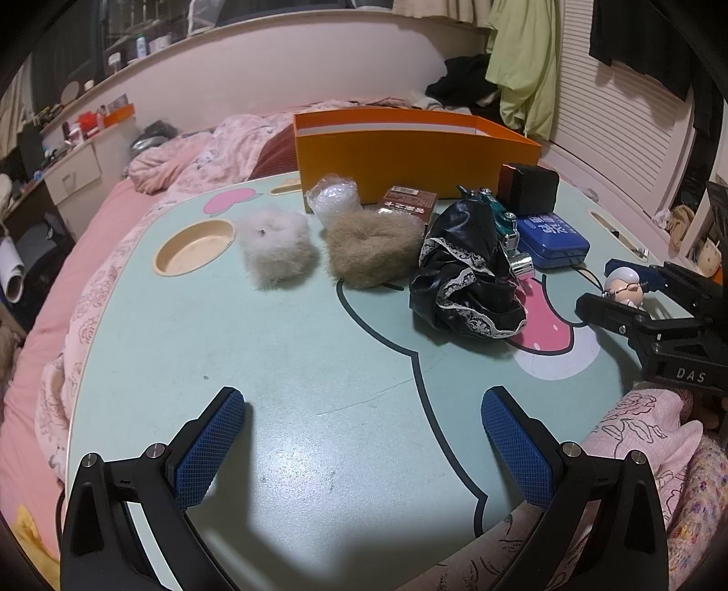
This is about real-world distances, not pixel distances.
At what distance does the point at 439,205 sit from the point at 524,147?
0.367ft

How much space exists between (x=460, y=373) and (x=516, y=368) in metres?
0.031

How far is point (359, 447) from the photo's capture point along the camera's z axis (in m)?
0.101

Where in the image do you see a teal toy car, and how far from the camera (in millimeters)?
(505, 227), 168 millimeters

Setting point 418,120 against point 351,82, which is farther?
point 351,82

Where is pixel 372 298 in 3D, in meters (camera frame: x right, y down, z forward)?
(0.005, -0.006, 0.153)

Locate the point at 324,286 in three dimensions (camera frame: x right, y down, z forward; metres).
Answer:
(-0.023, -0.013, 0.160)

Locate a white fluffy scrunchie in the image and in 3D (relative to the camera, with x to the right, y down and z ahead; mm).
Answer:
(272, 250), at (-51, -33, 148)

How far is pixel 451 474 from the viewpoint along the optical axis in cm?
9.1

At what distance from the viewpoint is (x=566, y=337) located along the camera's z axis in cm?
13.3

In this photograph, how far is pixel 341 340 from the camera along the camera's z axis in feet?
0.444

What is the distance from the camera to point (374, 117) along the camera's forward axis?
26.6 centimetres

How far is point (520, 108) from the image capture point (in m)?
0.755

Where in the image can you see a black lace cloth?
(463,282)

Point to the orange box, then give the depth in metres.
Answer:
(409, 154), 0.194 metres

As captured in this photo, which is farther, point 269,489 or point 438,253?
point 438,253

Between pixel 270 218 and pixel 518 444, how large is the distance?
17.4cm

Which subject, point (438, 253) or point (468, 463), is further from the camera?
point (438, 253)

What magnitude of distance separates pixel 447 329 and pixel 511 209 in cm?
11.6

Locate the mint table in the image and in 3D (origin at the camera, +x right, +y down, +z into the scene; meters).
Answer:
(318,355), at (-0.021, 0.021, 0.130)

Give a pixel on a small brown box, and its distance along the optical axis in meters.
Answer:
[409,202], 0.191 meters

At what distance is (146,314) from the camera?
147 mm

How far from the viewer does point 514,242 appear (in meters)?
0.168
